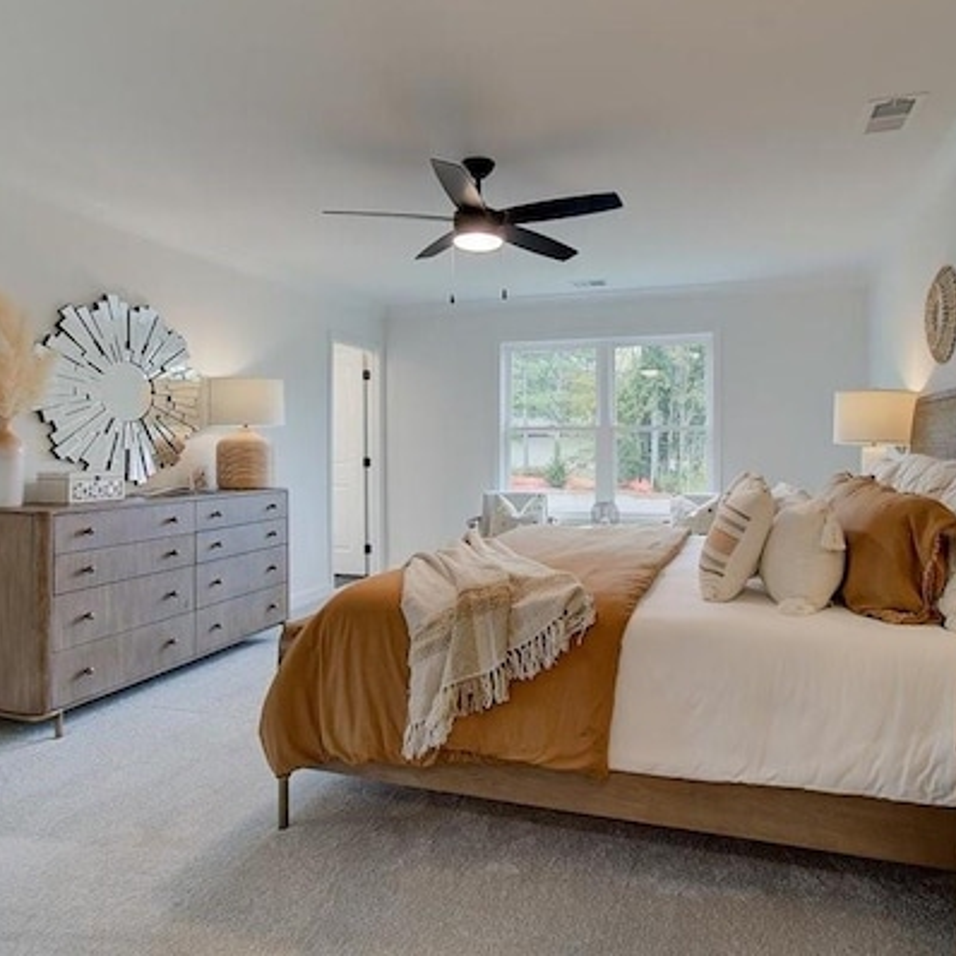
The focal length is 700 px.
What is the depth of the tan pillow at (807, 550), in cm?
212.5
